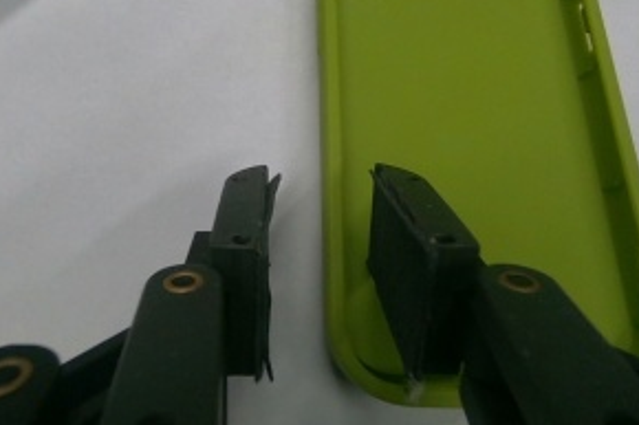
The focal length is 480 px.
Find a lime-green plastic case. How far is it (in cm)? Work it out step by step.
Pixel: (474, 100)
Opposite edges: (324, 159), (633, 151)
Apparent size = √((633 − 324)² + (159 − 151)²) = 309 px
Physical size ≈ 7.9 cm
Distance = focal length × physical size / apparent size = 480 × 7.9 / 309 = 12.3 cm
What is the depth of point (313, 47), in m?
0.14
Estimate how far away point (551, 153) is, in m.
0.13
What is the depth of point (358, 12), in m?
0.14
